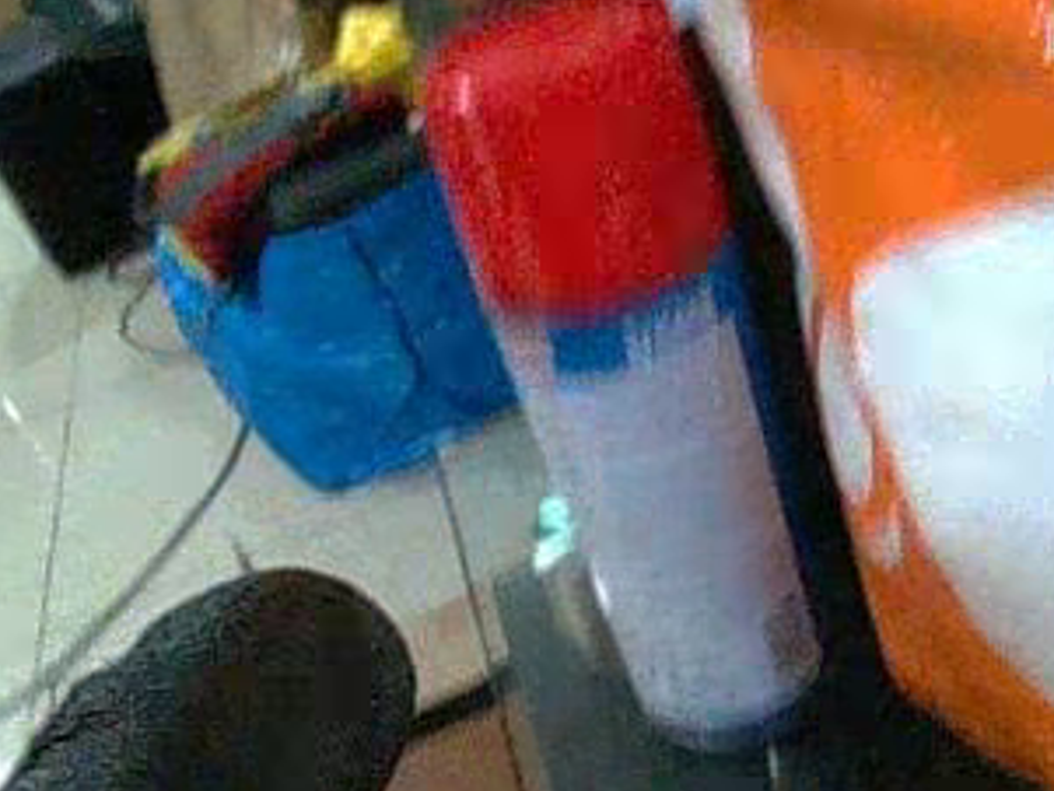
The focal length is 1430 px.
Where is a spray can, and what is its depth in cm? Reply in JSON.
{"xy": [572, 148], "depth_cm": 29.7}
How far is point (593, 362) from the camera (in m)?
0.331
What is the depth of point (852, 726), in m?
0.420
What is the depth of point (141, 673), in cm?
7.9
